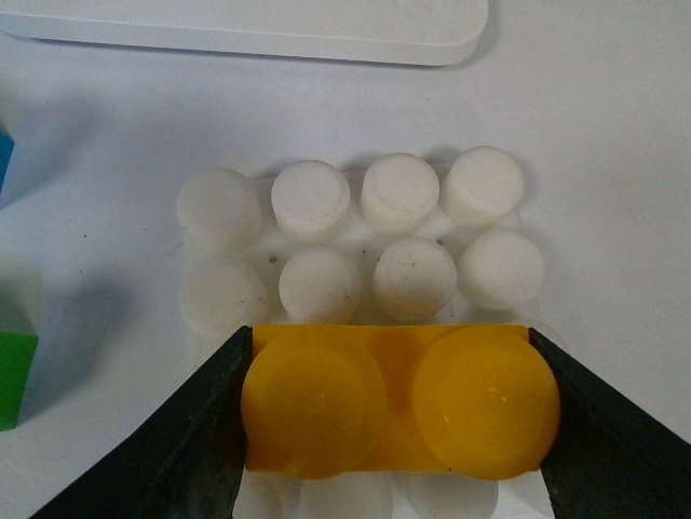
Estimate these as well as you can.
At full length, the yellow block measures close to 5.6 centimeters.
Width-wise, the yellow block comes in at 2.8 centimeters.
Ranking the yellow block and the green brick at 17,348 by depth, the farther comes out as the green brick.
